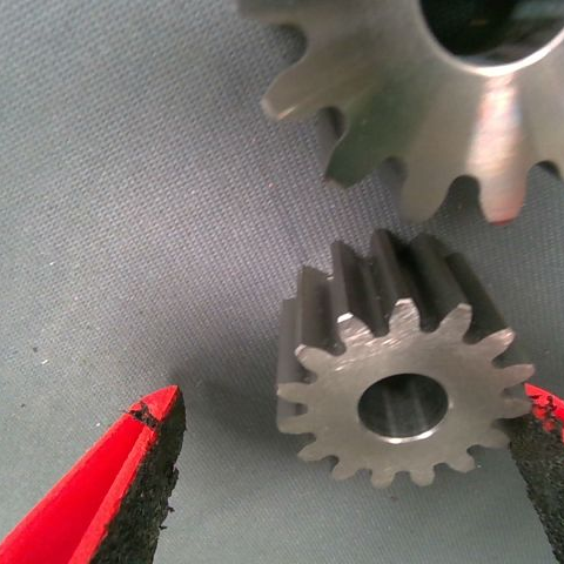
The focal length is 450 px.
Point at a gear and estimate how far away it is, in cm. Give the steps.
Position in the image: (393, 341)
Endpoints: (280, 351), (532, 370)
Size in pixels = sqrt((532 - 280)^2 + (370 - 351)^2) = 253 px
Real size ≈ 4.1 cm
Depth = focal length * real size / size in pixels = 450 * 4.1 / 253 = 7.3 cm
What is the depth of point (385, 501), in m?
0.127
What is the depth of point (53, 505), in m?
0.062
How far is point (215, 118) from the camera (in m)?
0.075
